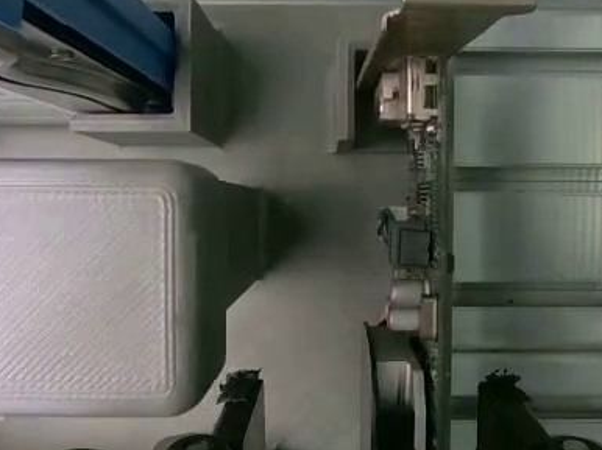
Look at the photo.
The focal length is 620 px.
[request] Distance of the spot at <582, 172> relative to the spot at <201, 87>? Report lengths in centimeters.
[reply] 13 centimetres.
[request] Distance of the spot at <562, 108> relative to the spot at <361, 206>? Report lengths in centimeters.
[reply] 8 centimetres.
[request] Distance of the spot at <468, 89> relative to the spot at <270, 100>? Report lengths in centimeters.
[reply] 7 centimetres.
